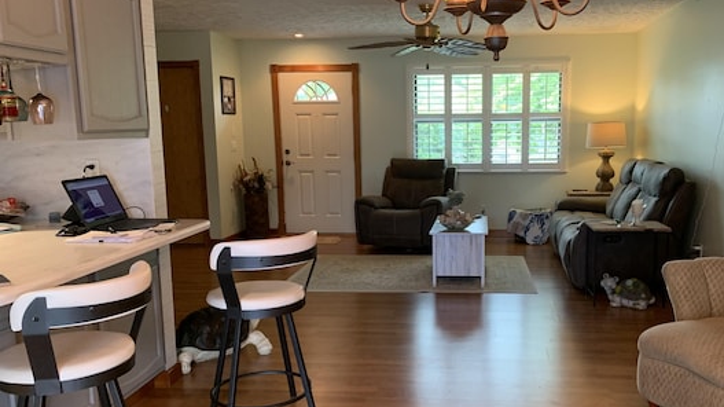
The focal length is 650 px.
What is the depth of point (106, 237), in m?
2.646
